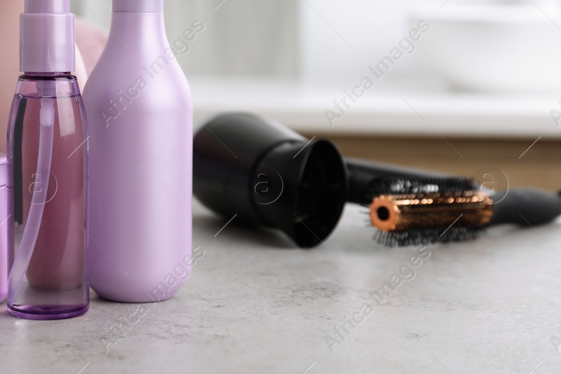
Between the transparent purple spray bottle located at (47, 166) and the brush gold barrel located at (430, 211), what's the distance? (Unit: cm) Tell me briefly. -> Looks like 29.5 cm.
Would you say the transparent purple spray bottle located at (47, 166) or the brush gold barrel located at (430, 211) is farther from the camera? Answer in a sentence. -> The brush gold barrel is further away.
